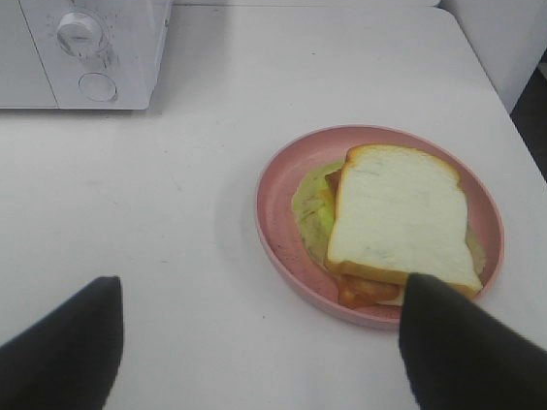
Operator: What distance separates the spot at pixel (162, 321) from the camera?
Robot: 377 mm
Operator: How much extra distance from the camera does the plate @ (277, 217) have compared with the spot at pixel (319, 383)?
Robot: 79 mm
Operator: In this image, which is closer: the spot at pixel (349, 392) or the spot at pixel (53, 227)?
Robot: The spot at pixel (349, 392)
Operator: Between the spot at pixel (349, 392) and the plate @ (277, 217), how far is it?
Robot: 154 mm
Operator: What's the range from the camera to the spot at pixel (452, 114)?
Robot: 545 mm
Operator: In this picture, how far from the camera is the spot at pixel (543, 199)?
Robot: 475 mm
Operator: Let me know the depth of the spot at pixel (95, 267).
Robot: 405 mm
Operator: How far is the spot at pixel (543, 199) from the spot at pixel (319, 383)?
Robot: 288 mm
